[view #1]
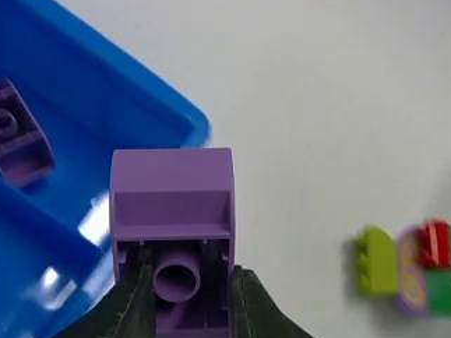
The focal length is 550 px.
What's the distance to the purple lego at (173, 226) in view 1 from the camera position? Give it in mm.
I'd say 140 mm.

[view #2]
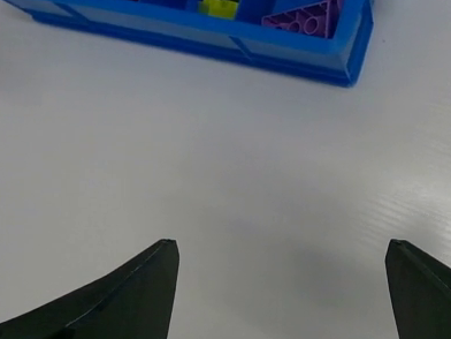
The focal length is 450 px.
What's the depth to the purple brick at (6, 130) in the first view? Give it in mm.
311 mm, roughly.

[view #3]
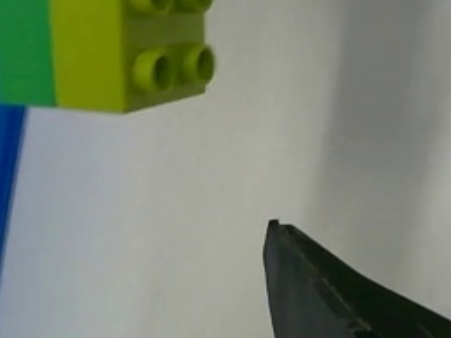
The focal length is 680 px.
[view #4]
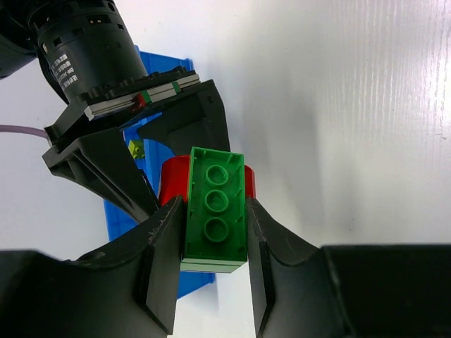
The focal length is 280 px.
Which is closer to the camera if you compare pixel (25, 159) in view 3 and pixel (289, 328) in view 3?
Pretty sure it's pixel (289, 328) in view 3.

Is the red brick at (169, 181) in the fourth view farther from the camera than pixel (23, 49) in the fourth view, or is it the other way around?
That's pixel (23, 49) in the fourth view.

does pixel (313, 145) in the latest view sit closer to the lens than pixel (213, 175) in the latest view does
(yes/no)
No

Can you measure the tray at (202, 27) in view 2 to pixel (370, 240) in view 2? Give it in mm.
Close to 193 mm.

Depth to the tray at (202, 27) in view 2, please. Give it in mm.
311 mm.

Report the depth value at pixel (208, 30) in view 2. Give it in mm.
Around 309 mm.

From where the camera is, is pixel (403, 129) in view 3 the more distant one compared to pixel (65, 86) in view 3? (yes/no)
Yes

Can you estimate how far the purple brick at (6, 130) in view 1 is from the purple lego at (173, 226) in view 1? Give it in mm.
Approximately 207 mm.

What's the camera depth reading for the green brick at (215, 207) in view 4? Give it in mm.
Close to 147 mm.

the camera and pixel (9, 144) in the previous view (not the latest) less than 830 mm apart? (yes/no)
Yes

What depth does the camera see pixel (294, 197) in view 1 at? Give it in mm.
Roughly 405 mm.

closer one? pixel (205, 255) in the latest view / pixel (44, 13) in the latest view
Going with pixel (205, 255) in the latest view.

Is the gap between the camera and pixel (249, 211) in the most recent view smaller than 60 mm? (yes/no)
No

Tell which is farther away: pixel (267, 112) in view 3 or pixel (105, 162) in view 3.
It would be pixel (105, 162) in view 3.

